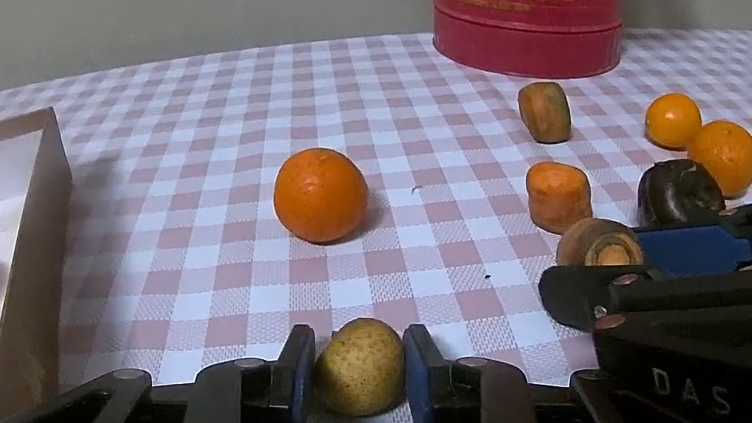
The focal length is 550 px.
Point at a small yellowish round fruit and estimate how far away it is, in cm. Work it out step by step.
Position in the image: (360, 366)
Edge pixels: (359, 318), (359, 417)
Span in pixels = 417 − 318 = 99 px
True span ≈ 2.7 cm
Distance from the camera = focal length × true span ÷ span in pixels = 550 × 2.7 ÷ 99 = 15.0 cm
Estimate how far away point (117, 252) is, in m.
0.23
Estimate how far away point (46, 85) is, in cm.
43.0
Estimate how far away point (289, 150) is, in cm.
29.6
